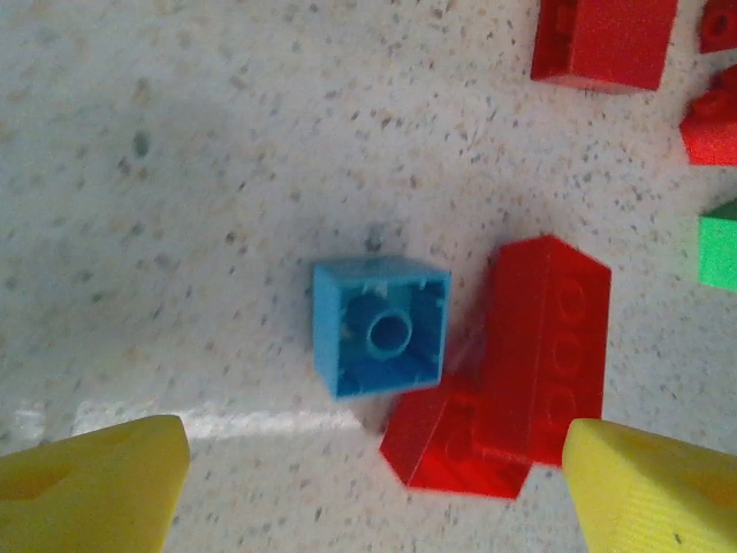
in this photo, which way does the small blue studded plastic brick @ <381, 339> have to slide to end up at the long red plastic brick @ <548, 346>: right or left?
Right
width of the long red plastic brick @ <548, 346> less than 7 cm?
Yes
